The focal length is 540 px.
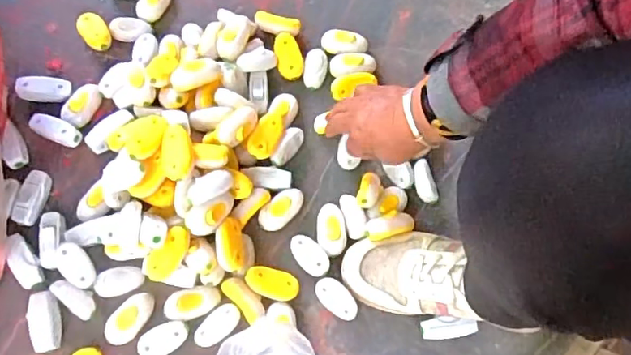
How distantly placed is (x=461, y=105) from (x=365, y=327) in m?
0.28

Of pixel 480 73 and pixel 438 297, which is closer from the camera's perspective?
pixel 480 73

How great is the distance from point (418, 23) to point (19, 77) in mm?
523

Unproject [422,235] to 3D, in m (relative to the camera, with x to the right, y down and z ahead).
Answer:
(0.122, 0.066, 0.617)

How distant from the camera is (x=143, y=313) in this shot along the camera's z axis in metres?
0.58

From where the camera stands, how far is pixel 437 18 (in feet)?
2.50

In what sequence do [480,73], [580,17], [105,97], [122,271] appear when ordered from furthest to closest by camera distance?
[105,97], [122,271], [480,73], [580,17]

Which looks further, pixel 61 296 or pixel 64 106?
pixel 64 106

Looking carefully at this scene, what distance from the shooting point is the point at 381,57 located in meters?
0.72

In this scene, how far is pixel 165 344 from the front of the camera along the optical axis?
574 mm

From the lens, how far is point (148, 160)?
57.1 centimetres

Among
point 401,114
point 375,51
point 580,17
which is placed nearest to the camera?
point 580,17

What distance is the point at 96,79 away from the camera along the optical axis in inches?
27.15

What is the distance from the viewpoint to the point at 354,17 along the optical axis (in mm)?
750

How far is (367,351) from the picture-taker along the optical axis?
60.5cm

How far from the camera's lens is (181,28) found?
0.75m

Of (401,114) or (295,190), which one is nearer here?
(401,114)

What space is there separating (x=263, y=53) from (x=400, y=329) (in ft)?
1.22

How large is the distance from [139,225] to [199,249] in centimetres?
6.9

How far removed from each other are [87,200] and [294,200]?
0.758 ft

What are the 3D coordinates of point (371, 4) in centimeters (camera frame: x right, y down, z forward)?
(8.0, -24.5, 76.3)

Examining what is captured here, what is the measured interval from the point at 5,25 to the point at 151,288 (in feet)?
1.35

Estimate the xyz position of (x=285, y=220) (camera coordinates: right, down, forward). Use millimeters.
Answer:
(-35, 51, 630)
